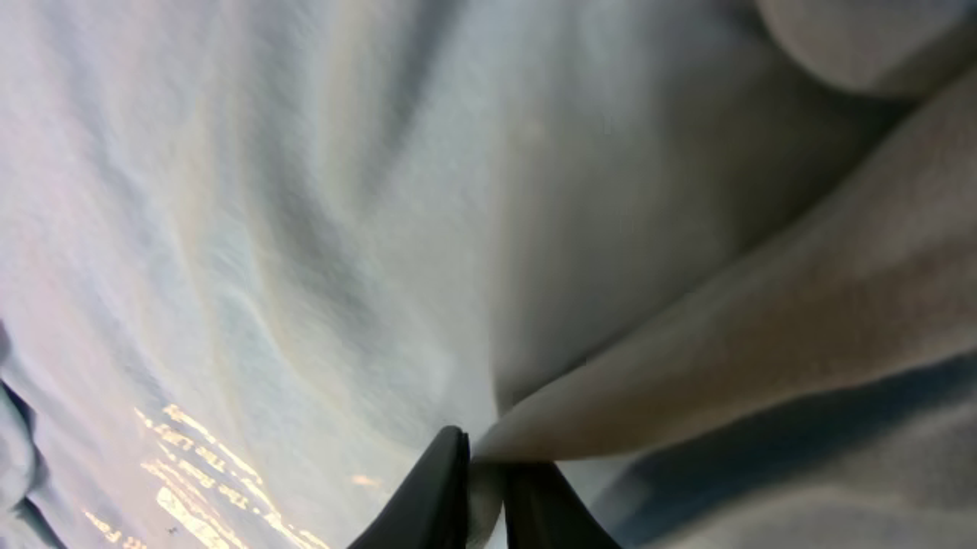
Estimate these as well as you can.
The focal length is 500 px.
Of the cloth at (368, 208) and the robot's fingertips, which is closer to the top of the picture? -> the cloth at (368, 208)
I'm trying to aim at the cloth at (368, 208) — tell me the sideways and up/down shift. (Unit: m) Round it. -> 0.03 left, then 0.04 up
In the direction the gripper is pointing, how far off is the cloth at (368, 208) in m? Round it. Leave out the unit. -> 0.03
